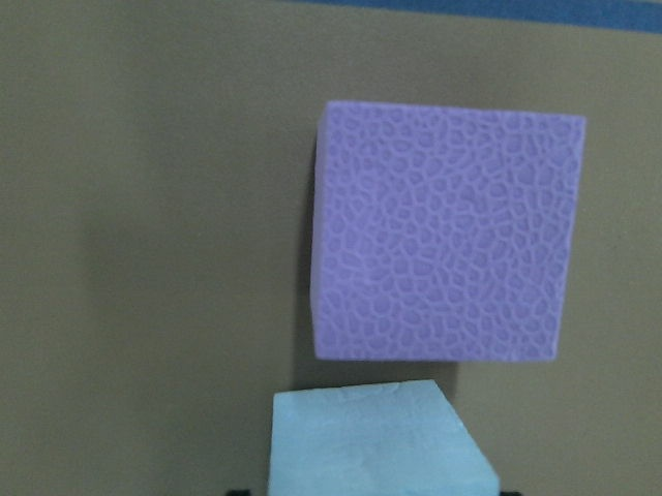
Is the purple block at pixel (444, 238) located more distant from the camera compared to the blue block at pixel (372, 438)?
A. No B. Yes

A.

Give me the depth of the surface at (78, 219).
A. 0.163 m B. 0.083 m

A.

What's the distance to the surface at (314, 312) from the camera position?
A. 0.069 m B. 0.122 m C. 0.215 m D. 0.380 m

B.

